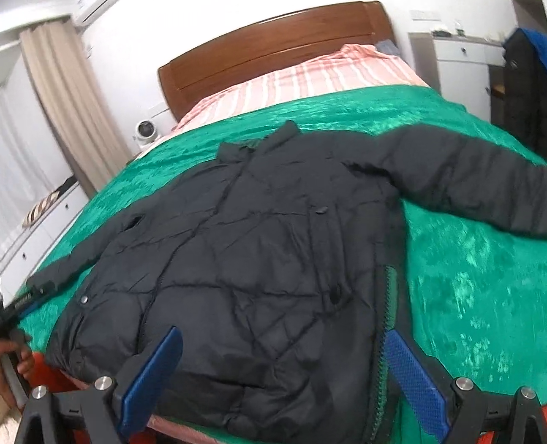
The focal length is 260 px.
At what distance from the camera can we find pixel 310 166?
1.299 feet

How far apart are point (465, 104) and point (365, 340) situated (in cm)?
194.7

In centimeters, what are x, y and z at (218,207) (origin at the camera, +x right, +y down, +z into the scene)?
(-9.4, -2.5, 44.1)

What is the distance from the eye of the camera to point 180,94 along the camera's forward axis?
6.464ft

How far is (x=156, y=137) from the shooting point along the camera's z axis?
225.0cm

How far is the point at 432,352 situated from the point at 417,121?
56.6 cm

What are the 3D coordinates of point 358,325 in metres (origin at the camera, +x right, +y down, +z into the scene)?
(0.060, 0.071, 0.164)

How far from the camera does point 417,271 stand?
0.235 m

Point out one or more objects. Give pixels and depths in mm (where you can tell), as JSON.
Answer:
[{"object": "wooden headboard", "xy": [274, 45], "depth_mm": 1648}, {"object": "green-lined zipper", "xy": [389, 315], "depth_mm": 162}, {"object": "nightstand", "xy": [465, 58]}, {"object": "hanging dark coat", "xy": [537, 91]}, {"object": "black puffer jacket", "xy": [261, 255], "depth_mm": 273}, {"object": "green bedspread", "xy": [502, 302], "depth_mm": 172}]

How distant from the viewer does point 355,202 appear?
291mm

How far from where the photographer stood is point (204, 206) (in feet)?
1.559

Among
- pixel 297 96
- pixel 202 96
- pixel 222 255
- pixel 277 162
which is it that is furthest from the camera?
pixel 202 96

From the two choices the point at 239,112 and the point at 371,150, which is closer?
the point at 371,150

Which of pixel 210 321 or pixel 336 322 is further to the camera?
pixel 210 321

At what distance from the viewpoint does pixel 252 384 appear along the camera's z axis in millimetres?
181

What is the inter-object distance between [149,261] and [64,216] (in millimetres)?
2186

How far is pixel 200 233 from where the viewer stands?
35.3 centimetres

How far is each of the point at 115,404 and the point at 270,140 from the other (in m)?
0.611
